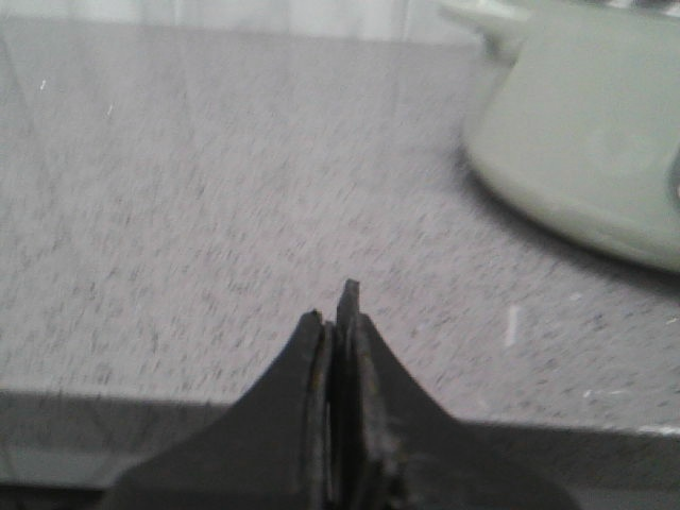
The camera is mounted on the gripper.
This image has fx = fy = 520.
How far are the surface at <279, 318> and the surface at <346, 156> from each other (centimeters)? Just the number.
18.7
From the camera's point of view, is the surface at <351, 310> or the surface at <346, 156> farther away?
surface at <346, 156>
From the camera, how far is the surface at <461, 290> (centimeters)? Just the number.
26.3
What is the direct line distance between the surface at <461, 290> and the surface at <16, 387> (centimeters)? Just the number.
19.7
